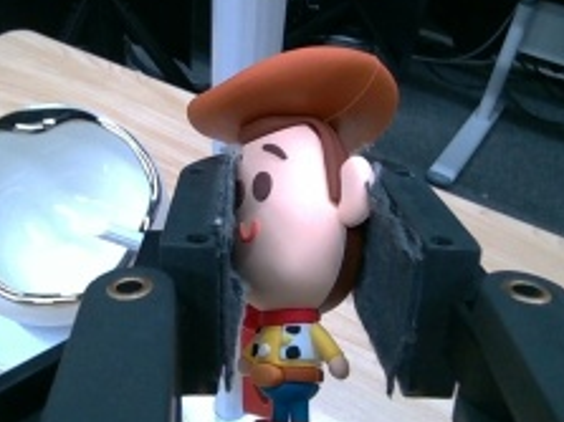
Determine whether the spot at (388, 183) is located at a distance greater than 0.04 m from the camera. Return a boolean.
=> true
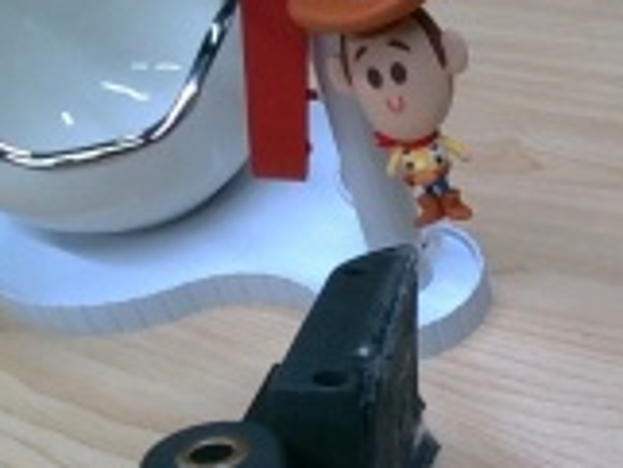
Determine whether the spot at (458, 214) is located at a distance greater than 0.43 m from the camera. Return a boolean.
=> false
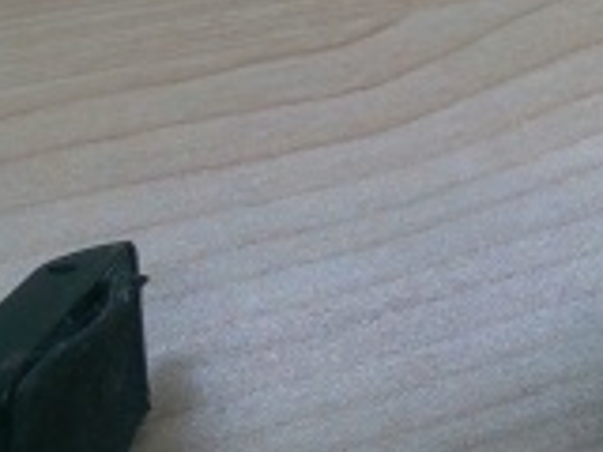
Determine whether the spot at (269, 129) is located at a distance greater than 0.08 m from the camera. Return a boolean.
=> true
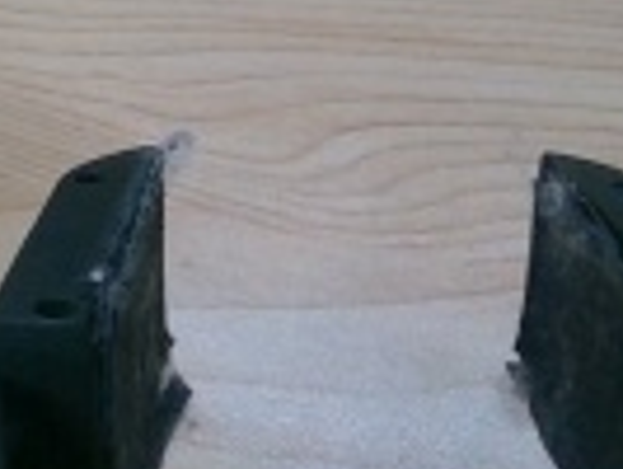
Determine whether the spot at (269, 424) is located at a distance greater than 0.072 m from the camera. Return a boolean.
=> true
